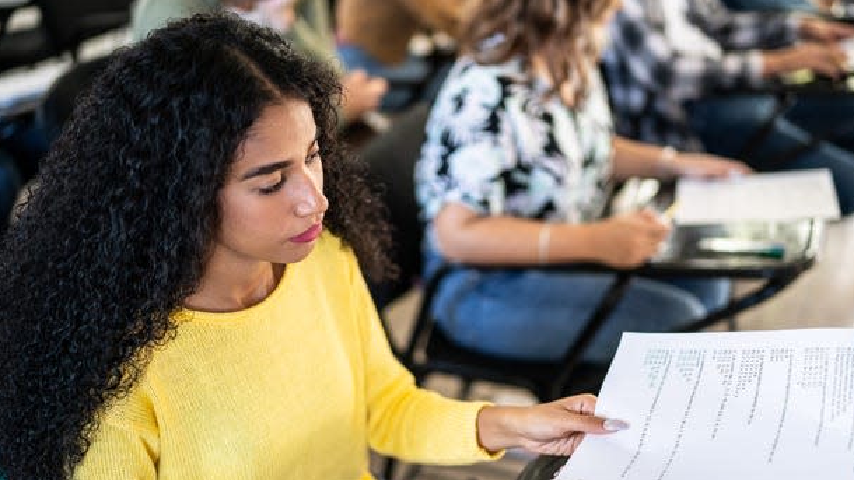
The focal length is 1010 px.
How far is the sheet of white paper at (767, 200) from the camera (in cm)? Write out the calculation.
Edge pixels: (674, 201), (838, 196)
Real size ~ 31.0 cm
Apparent size = sqrt((838 - 674)**2 + (201 - 196)**2) = 164 px
Depth = focal length * real size / apparent size = 1010 * 31.0 / 164 = 190.9 cm
